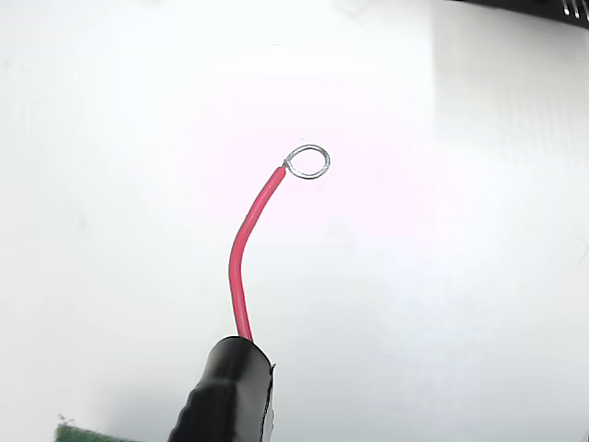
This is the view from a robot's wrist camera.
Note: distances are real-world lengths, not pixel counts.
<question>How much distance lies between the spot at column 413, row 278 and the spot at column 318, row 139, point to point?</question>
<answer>7.4 centimetres</answer>
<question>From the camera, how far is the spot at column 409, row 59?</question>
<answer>29.5 centimetres</answer>
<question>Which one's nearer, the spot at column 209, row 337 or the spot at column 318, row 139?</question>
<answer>the spot at column 209, row 337</answer>
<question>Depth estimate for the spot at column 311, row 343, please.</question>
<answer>23.7 centimetres</answer>
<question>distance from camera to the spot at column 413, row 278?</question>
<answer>24.7 centimetres</answer>
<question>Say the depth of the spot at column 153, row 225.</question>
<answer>25.8 centimetres</answer>
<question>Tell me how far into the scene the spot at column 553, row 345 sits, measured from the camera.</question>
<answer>23.4 centimetres</answer>
